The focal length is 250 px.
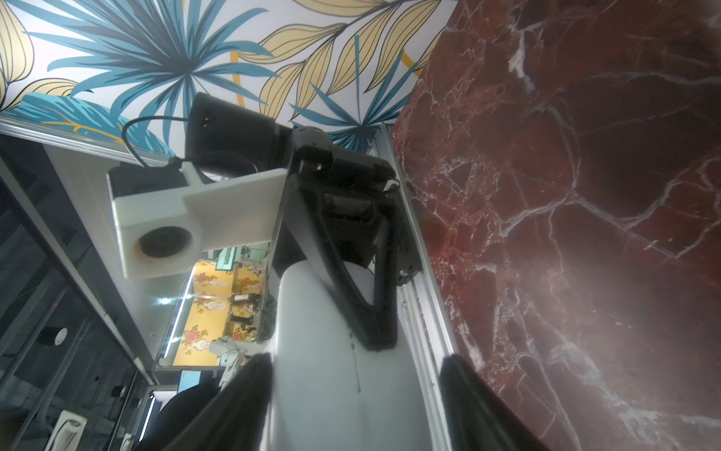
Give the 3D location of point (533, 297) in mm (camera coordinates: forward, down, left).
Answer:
(257, 71, -182)

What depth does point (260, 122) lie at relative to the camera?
0.198m

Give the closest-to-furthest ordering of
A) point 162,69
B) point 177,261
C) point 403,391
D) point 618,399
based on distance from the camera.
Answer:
1. point 403,391
2. point 177,261
3. point 618,399
4. point 162,69

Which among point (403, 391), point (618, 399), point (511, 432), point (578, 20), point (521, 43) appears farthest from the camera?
point (521, 43)

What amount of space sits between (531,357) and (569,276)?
83mm

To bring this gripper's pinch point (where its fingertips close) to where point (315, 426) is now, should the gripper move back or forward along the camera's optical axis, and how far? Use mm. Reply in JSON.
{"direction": "back", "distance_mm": 17}

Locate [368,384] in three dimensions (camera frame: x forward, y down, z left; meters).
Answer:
(0.088, 0.053, -0.005)

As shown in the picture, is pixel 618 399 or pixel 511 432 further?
pixel 618 399

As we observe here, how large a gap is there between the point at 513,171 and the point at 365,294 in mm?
277

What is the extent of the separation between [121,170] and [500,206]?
34.6 cm

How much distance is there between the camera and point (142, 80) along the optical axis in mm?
551

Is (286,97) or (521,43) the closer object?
(521,43)

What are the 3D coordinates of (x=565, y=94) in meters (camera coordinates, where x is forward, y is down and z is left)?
(0.260, -0.122, -0.217)

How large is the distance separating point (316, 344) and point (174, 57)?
66.8cm

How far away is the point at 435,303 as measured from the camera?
1.264 ft

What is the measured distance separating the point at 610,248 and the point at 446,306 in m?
0.199

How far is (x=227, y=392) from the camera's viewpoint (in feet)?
0.238

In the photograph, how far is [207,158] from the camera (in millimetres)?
185

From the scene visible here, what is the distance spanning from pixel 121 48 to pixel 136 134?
0.652 feet

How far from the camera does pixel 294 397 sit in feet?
0.270

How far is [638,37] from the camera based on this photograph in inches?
8.34

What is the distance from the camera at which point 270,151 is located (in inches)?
7.87

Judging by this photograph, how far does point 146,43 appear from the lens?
1.648 feet

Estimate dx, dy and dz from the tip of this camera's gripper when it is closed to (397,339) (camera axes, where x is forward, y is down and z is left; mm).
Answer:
(5, -8, -16)

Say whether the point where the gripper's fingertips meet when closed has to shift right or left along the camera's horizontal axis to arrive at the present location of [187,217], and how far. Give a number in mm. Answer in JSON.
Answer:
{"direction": "left", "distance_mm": 81}

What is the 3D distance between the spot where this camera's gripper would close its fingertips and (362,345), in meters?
0.008

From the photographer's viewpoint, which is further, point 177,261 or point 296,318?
point 177,261
